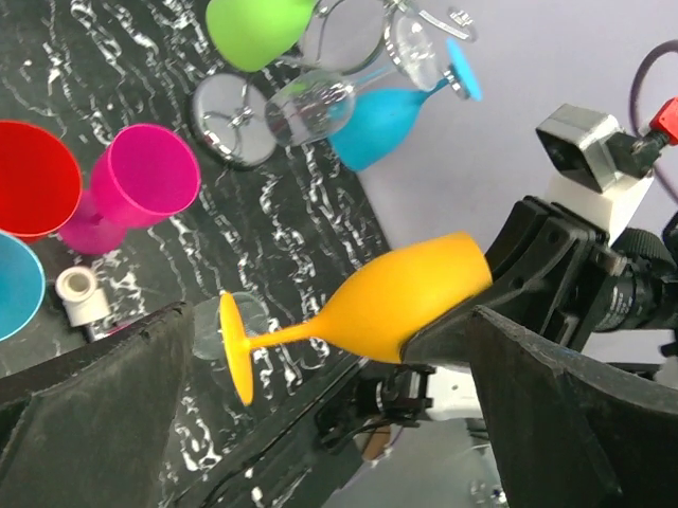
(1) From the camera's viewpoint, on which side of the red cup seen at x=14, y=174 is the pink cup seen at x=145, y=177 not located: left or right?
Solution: Left
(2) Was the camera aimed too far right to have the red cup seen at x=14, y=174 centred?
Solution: Yes
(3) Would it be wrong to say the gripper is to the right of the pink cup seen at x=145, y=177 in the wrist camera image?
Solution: No
